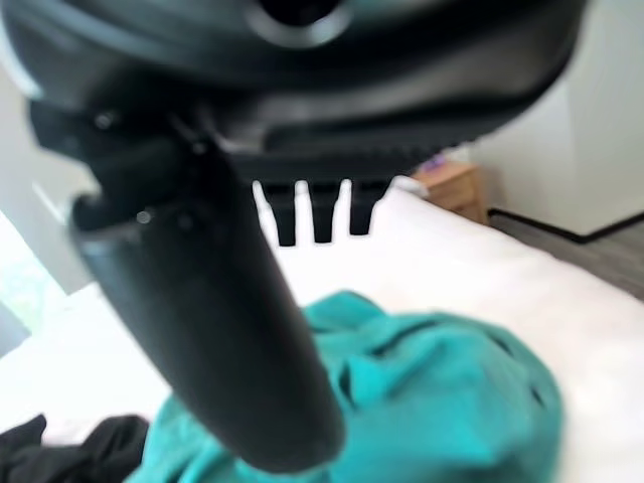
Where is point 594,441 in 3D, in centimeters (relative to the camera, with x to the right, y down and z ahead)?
(14.2, 9.8, 15.5)

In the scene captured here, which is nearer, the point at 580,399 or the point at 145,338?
the point at 145,338

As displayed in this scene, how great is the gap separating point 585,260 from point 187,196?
5.310ft

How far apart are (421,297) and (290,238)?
0.223 m

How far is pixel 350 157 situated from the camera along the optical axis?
6.7cm

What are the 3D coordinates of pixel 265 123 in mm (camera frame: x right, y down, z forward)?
(-9, -21, 49)

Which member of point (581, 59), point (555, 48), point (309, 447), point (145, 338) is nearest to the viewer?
point (555, 48)

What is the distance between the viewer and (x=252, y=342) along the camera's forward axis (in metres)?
0.066

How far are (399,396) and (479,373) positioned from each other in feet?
0.161

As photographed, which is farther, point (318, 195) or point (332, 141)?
point (318, 195)

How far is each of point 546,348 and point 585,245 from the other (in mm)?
1481

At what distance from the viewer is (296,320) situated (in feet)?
0.244

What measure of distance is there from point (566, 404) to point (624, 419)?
0.086 ft

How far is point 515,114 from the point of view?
50 millimetres

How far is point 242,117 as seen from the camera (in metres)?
0.048

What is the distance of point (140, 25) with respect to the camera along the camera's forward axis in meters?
0.039

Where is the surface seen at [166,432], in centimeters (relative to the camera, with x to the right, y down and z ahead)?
(-12.3, 14.4, 24.2)

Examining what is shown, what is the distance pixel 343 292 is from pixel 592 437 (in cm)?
22.8

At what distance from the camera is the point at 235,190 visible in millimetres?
61

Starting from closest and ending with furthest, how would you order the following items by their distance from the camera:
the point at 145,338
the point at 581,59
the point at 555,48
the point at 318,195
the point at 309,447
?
the point at 555,48
the point at 145,338
the point at 309,447
the point at 318,195
the point at 581,59

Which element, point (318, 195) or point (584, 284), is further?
point (584, 284)

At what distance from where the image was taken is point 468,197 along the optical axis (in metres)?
1.510

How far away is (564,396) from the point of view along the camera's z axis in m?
0.181
